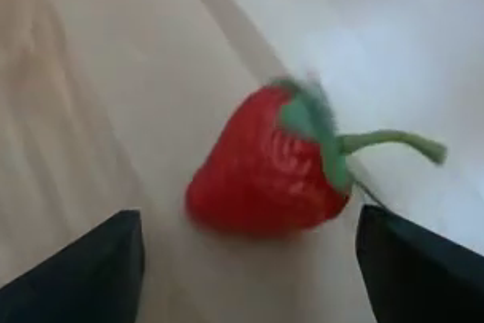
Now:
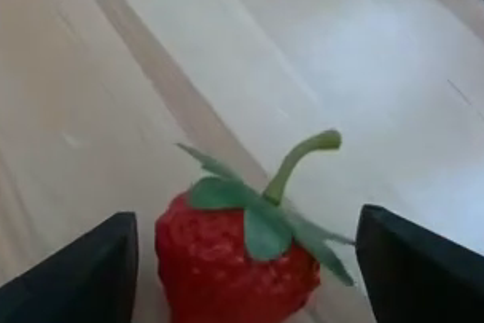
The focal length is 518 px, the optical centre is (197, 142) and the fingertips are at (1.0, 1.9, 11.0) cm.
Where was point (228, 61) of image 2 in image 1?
[279, 4]
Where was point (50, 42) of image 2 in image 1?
out of view
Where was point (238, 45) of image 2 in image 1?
out of view
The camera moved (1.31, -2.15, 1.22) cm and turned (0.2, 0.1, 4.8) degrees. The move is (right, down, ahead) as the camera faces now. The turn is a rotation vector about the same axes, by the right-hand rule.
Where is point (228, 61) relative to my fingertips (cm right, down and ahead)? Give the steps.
Match in image 1: (279, 4)
Lens distortion: small
Corrected for the turn = (279, 4) rotated by (-0.2, -0.1, -4.8) degrees = (266, 0)
Shift in y = 0 - 61 = -61 px
Pixels from centre = 0 - 142 = -142 px
Depth = (focal length * move down - pixels from centre * move ahead) / shift = (518 * (-2.15) - (-142) * 1.22) / (-61) = (-1113.7 - (-173.24)) / (-61) = -940.46 / (-61) = 15.4 cm
Right of the camera = (x - centre x) * depth / focal length = (228 - 197) * 15.4 / 518 = 0.9 cm
Down from the camera = (y - centre y) * depth / focal length = (61 - 142) * 15.4 / 518 = -2.4 cm
From the fingertips = (right, down, depth) - fingertips = (0.9, -2.4, 15.4) - (1.0, 1.9, 11.0) = (-0.1, -4.3, 4.4) cm
If I closed now, would that point be between the fingertips? no
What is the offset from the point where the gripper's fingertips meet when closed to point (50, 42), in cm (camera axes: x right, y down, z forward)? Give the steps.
Match in image 1: out of view, so can't triangulate
Estimated depth ~ 14.2 cm
Right of the camera = (x - centre x) * depth / focal length = (50 - 197) * 14.2 / 518 = -4.0 cm
Down from the camera = (y - centre y) * depth / focal length = (42 - 142) * 14.2 / 518 = -2.7 cm
From the fingertips = (right, down, depth) - fingertips = (-4.0, -2.7, 14.2) - (1.0, 1.9, 11.0) = (-5.0, -4.6, 3.2) cm
If I closed now, would that point be between the fingertips? no
